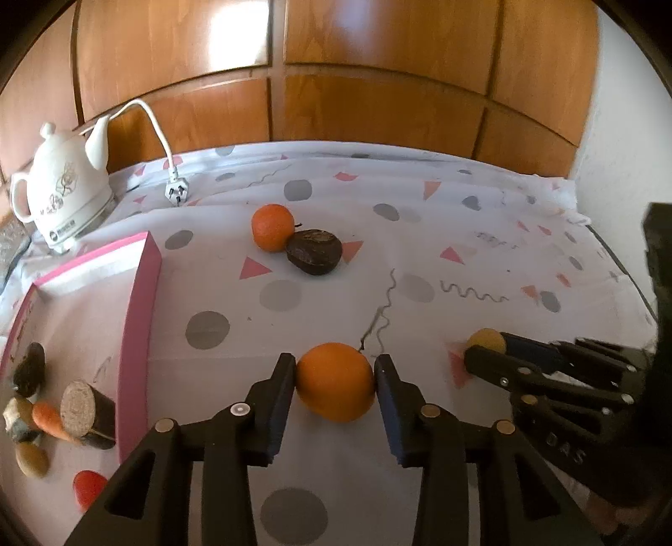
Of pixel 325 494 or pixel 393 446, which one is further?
pixel 325 494

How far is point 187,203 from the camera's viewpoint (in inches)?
10.05

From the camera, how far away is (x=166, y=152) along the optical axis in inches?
8.99

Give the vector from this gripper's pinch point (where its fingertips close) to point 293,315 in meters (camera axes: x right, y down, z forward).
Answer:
(-0.026, -0.020, 0.037)

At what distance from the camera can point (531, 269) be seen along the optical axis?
0.229 m

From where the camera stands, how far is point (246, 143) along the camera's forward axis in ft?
1.157

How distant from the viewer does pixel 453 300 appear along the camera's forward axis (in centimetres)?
18.9

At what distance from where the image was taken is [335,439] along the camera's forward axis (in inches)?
4.50

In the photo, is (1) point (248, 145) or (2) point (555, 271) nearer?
(2) point (555, 271)

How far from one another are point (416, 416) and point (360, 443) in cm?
5.4

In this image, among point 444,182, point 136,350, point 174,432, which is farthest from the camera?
point 444,182

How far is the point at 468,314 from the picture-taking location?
0.590 ft

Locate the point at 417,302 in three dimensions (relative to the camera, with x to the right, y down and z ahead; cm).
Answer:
(6.2, 0.8, 18.5)

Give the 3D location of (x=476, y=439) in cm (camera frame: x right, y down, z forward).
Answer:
(4.6, 4.8, 6.5)

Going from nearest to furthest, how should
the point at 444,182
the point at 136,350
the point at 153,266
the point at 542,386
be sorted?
the point at 542,386 < the point at 136,350 < the point at 153,266 < the point at 444,182

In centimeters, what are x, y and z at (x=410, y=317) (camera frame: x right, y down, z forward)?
(5.4, 1.8, 17.5)

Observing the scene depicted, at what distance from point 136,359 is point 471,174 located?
0.517 metres

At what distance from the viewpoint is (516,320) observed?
6.98 inches

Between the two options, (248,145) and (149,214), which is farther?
(248,145)

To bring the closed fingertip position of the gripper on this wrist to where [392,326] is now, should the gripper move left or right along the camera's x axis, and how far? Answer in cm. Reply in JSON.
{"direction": "right", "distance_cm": 3.9}

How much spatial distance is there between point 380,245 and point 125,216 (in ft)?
1.083

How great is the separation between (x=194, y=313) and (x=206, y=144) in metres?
0.334

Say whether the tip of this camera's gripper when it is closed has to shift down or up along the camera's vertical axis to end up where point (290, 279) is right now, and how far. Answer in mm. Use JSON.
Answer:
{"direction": "up", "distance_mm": 44}

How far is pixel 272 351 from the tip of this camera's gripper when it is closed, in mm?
39

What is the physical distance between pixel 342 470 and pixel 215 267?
16.9cm

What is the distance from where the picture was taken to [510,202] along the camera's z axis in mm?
308
